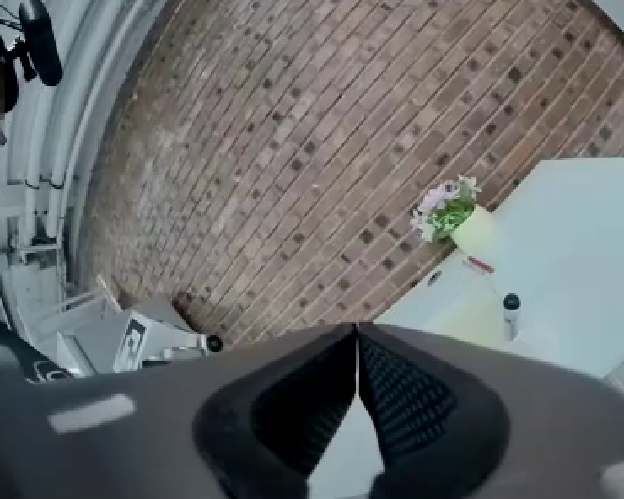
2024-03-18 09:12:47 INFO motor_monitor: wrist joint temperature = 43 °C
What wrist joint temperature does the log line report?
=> The log line reports a wrist joint temperature of 43 °C.
Need the closer of the spot at <368, 9> and the spot at <209, 233> to the camera.
=> the spot at <368, 9>
Looking at this photo, what's the depth of the flower pot at pixel <454, 214>?
=> about 22.5 in
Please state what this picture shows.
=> The picture shows a tilted, wide-angle view past a dark gripper toward a white table with a potted plant and a few small items, with a brick-patterned surface behind it.
Find the difference in distance from the camera, the spot at <493, 203> versus the spot at <565, 312>.
=> about 16.1 in
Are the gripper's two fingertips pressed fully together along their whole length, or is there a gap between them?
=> There is a gap between them that widens toward the bottom of the picture.
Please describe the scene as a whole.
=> A dark gripper with textured inner pads occupies the lower part of the view, and a large brick-patterned surface fills much of the background. To the right is a white surface holding a pale pot of flowers, a red item and a small container with a black top. Pale pipes run along the left side, with assorted equipment below them.
From the camera's point of view, is the spot at <172, 46> or the spot at <419, 311> farther away?
=> the spot at <172, 46>
